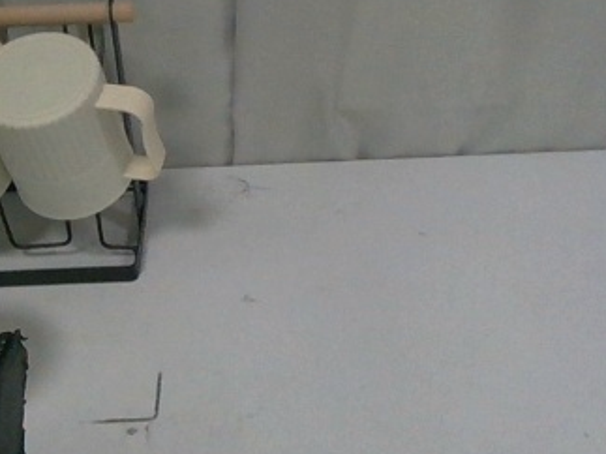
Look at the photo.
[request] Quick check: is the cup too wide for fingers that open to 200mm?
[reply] No.
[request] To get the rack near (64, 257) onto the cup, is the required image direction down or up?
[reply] Up.
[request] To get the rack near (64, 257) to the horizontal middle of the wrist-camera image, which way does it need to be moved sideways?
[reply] Right.
